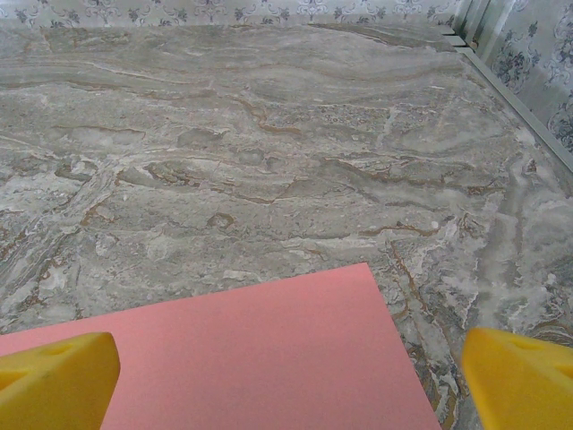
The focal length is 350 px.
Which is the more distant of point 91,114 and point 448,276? point 91,114
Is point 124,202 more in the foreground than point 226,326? no
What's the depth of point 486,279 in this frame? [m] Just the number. 0.182
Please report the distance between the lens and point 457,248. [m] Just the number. 0.194
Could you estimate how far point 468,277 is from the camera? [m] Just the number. 0.183
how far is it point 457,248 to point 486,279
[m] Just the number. 0.021
